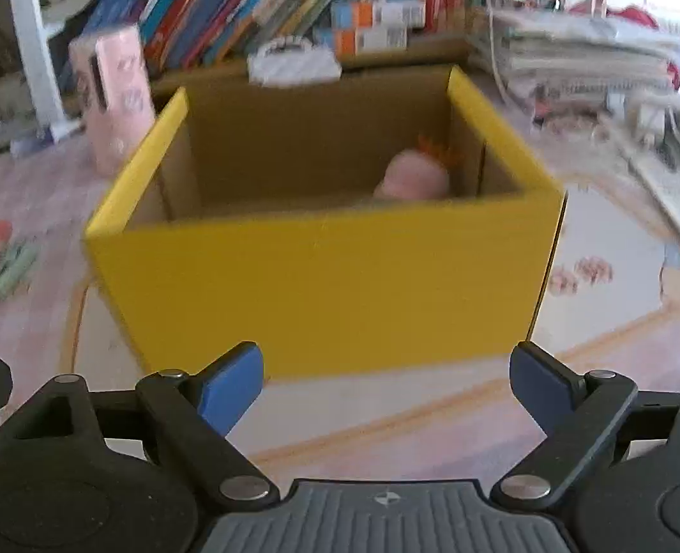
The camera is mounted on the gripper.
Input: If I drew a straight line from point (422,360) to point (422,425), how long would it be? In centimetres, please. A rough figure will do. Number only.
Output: 4
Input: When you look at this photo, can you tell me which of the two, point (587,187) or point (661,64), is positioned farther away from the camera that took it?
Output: point (661,64)
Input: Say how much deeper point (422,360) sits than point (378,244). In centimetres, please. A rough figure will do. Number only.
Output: 6
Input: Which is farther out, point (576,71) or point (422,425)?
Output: point (576,71)
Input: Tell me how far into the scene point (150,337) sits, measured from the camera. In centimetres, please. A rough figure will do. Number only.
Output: 25
